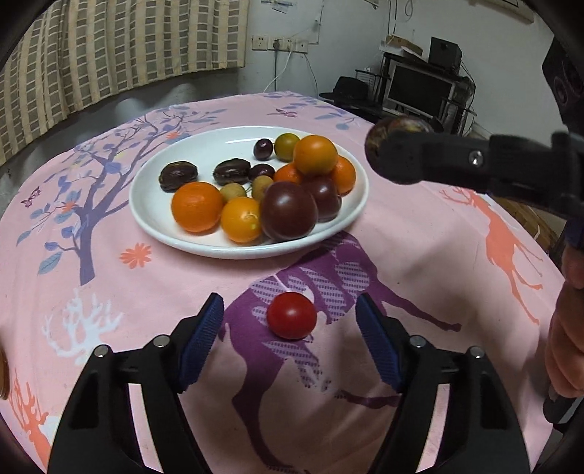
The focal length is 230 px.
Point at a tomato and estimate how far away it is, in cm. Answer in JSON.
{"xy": [291, 315], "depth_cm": 12.6}
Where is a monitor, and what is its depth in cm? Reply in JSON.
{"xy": [419, 91], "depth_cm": 98.5}
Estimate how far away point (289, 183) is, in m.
0.143
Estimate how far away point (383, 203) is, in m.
0.243
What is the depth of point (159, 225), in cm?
17.3
